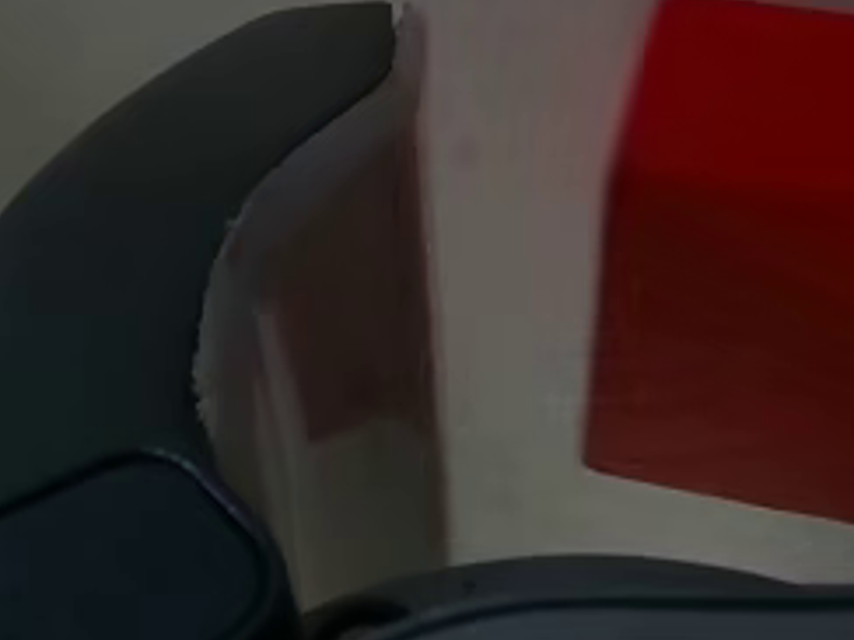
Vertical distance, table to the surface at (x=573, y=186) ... 0mm
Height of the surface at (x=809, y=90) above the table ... 24mm
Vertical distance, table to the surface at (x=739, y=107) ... 30mm
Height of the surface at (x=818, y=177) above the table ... 43mm
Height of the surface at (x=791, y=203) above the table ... 47mm
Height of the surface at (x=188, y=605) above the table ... 111mm
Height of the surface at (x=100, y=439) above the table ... 102mm
